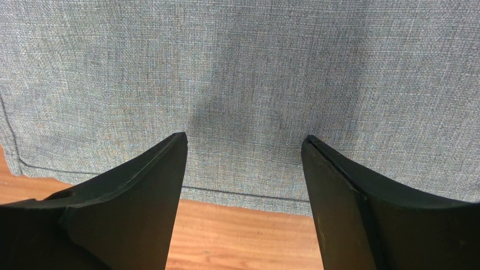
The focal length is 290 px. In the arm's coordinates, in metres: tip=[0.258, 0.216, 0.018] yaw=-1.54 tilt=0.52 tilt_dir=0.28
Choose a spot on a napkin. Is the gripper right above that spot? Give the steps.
Napkin: pixel (246, 40)
Going straight down, the gripper lands at: (247, 135)
Gap right in the picture ≈ 0.001 m
Gap up in the picture ≈ 0.049 m
Picture right, in the arm's axes = (cos(yaw), sin(yaw)) = (cos(-1.54), sin(-1.54)) = (0.031, -1.000)
Picture up, in the arm's axes = (-sin(yaw), cos(yaw)) = (1.000, 0.031)
Move = gap right × picture right + gap up × picture up = 0.001 × (0.031, -1.000) + 0.049 × (1.000, 0.031) = (0.049, 0.001) m
Target = tip + move = (0.258, 0.216) + (0.049, 0.001) = (0.307, 0.217) m
Length of the move = √(0.049² + 0.001²) = 0.049 m
Lined up (within 0.02 m)? 0.049 ≥ 0.02, so no
